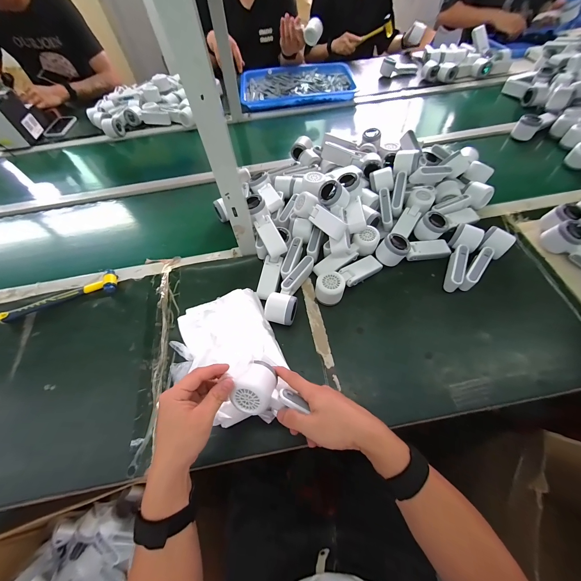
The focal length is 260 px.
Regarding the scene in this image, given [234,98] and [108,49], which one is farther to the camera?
[108,49]

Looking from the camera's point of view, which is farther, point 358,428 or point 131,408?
point 131,408

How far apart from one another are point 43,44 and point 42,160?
0.51 meters

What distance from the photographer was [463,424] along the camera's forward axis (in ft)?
3.30

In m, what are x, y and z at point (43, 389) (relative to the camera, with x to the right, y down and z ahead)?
(-0.469, 0.187, 0.486)

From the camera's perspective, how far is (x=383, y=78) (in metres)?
1.14

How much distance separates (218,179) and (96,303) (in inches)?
15.86

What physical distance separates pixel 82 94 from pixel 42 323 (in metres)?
1.12

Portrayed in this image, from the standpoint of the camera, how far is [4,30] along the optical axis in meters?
1.03

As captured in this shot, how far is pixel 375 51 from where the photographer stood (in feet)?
4.62

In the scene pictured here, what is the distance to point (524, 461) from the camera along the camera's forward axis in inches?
20.94

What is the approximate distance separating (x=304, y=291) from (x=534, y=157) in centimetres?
94.4

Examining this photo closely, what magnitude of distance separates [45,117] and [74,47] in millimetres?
379

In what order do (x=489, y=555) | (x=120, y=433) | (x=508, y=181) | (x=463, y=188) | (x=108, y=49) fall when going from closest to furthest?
1. (x=489, y=555)
2. (x=120, y=433)
3. (x=463, y=188)
4. (x=508, y=181)
5. (x=108, y=49)

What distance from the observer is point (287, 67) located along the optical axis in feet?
3.81

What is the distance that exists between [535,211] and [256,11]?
4.628ft

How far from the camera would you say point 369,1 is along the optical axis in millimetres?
1246

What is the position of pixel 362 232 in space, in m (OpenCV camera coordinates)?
(0.161, -0.129, 0.571)

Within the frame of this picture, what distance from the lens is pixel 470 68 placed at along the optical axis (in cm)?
103.2

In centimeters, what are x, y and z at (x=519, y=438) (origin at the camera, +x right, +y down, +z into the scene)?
(52.2, 33.9, 58.4)

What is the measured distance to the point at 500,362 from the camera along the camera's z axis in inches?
17.69

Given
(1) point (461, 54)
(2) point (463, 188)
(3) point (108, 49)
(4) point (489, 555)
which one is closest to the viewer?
(4) point (489, 555)

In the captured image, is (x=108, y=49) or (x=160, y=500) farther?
(x=108, y=49)
